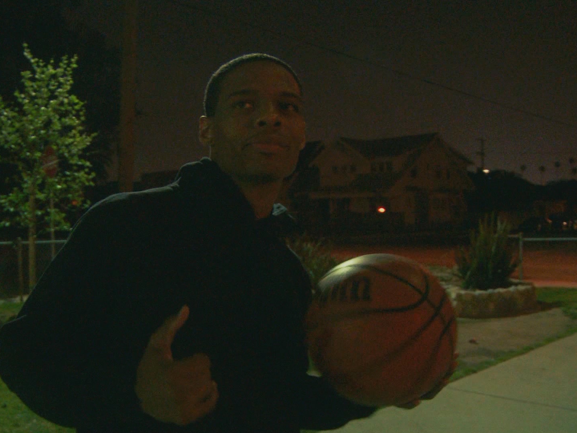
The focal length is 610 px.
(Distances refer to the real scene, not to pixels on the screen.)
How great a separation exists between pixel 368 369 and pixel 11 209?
9161mm

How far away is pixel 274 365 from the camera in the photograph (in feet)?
5.44

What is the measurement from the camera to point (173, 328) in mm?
1251

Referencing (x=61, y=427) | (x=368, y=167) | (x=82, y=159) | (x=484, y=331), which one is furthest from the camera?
(x=368, y=167)

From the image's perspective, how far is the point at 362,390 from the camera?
1.85 metres

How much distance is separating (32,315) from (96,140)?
2240cm

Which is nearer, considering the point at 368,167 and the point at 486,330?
the point at 486,330

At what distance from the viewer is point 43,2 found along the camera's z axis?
19744mm

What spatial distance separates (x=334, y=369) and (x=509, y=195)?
74686 millimetres

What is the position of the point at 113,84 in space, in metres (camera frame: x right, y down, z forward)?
(-6.51, -4.91, 22.43)

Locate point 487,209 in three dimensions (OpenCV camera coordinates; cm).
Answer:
(2164, -77, 6796)

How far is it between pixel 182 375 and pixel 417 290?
111cm

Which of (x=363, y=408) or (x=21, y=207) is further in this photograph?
(x=21, y=207)

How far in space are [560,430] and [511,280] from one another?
6753 mm

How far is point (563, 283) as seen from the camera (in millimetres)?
15039

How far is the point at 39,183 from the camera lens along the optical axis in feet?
32.0

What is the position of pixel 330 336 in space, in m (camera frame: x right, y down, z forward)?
(0.13, 0.37, 1.90)

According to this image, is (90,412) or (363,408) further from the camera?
(363,408)

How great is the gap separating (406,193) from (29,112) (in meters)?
42.4

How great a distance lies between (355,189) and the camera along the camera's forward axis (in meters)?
50.0

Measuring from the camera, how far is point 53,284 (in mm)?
1428

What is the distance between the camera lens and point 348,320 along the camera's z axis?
1932 millimetres

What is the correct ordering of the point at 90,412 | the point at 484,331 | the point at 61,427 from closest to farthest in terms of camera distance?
the point at 90,412 < the point at 61,427 < the point at 484,331
